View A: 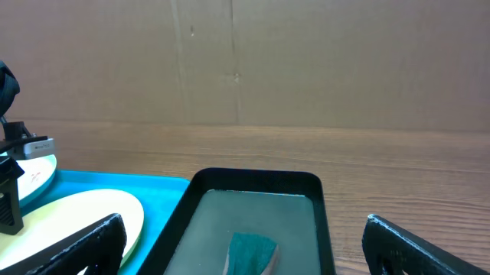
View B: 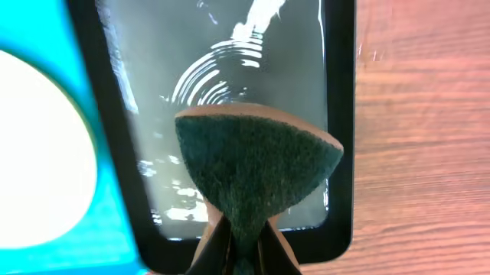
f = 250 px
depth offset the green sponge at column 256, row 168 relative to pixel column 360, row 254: -191 mm
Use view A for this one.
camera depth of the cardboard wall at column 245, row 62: 585 mm
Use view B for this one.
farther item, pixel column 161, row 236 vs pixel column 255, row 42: pixel column 161, row 236
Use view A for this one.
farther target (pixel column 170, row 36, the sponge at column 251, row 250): pixel column 170, row 36
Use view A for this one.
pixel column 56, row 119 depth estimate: 773 mm
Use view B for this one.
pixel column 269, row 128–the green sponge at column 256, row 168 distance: 13 mm
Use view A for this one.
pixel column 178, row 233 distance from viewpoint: 312 mm
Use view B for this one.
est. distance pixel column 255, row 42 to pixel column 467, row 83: 187 mm
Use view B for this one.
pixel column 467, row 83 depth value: 213 mm
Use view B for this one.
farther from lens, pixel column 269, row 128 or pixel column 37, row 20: pixel column 37, row 20
